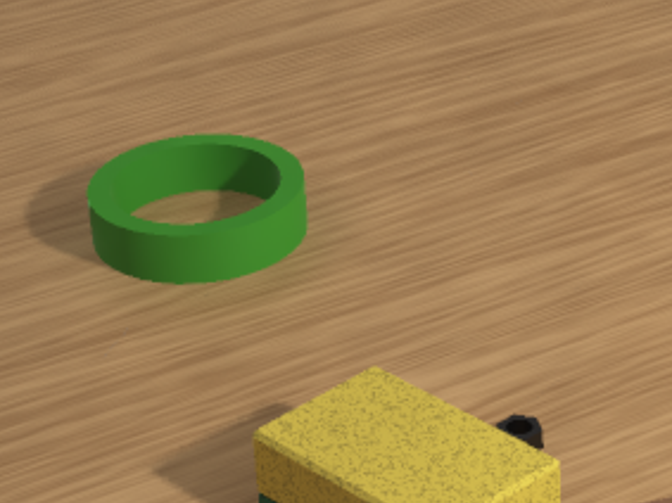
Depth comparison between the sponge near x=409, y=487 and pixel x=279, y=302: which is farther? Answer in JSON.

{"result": "pixel x=279, y=302"}

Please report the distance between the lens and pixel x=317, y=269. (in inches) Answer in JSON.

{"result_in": 43.0}

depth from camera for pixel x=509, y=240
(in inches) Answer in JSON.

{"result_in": 43.4}

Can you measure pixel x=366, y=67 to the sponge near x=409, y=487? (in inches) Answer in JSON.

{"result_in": 16.7}

